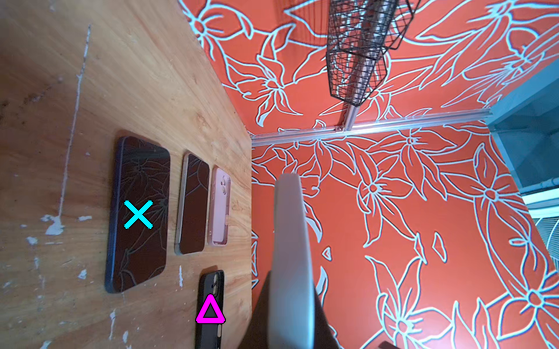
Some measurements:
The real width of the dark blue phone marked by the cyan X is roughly 0.066 m.
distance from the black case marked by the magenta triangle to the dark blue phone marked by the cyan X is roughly 0.227 m
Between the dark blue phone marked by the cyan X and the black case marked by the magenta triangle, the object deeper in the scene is the black case.
